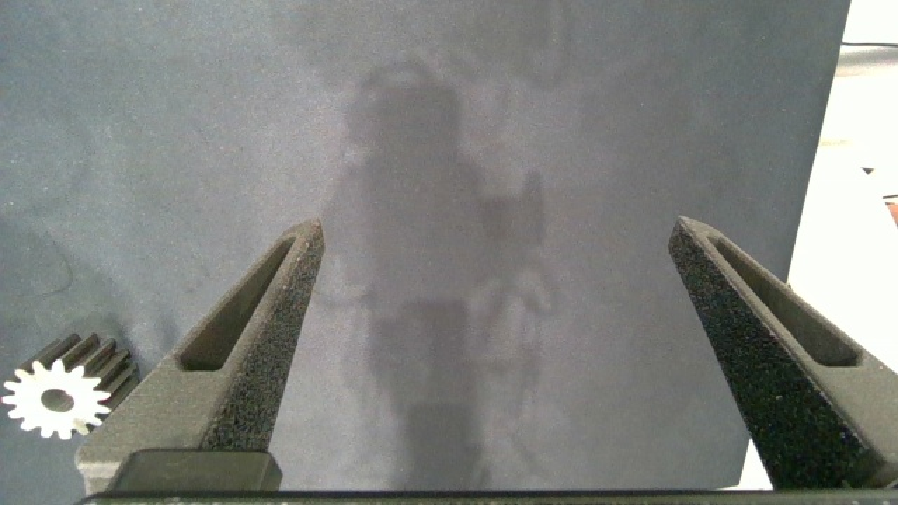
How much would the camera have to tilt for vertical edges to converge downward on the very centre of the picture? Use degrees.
20
